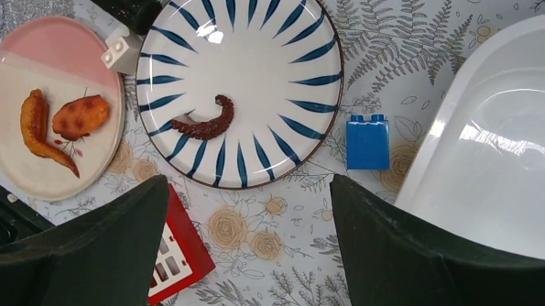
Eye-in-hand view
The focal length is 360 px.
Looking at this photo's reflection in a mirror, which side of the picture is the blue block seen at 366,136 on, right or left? Left
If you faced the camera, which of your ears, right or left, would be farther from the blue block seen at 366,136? Right
